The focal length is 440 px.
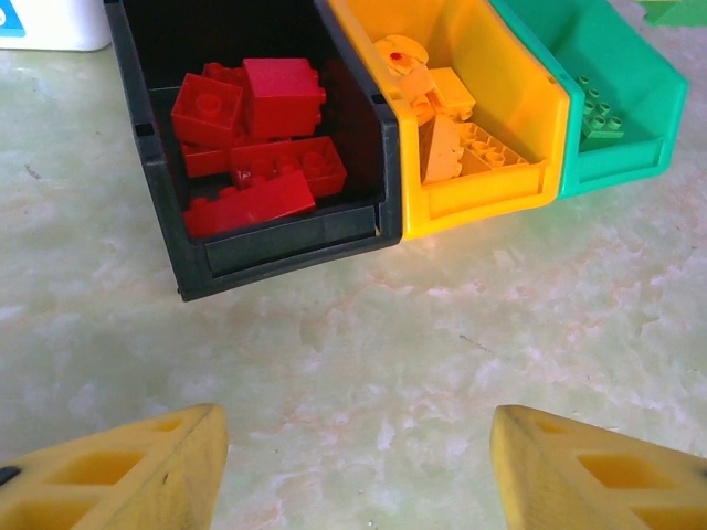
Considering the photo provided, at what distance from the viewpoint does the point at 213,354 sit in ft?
0.72

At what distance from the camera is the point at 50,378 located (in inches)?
7.79

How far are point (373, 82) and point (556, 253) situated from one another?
0.18 meters

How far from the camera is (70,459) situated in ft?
0.22

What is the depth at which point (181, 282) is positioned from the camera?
0.613ft

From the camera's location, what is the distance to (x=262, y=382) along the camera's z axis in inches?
8.61

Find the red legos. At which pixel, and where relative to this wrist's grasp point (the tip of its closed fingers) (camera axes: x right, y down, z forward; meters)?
(260,144), offset (-0.056, -0.101, 0.162)

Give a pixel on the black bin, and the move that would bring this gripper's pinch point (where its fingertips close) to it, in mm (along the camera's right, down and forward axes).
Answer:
(287,252), offset (-33, -36, 116)

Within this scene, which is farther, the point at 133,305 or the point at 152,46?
the point at 152,46

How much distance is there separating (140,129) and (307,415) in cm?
15.2

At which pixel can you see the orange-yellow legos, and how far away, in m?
(442, 122), 0.293 m

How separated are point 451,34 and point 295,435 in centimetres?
29.9

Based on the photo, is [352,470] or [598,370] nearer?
[352,470]

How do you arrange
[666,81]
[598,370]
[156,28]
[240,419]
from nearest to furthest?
[240,419] → [156,28] → [598,370] → [666,81]

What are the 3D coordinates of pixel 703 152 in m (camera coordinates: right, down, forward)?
(0.337, -0.108, 0.415)

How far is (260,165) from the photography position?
246mm

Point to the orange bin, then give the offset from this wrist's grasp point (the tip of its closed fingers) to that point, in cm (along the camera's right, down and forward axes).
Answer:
(475,198), offset (7.1, -6.9, 16.1)

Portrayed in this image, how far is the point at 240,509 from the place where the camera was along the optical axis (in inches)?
7.49

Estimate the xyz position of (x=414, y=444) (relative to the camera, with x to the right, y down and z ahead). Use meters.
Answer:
(0.031, 0.092, 0.221)

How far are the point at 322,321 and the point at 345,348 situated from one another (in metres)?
0.02

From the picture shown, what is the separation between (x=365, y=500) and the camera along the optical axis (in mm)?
203
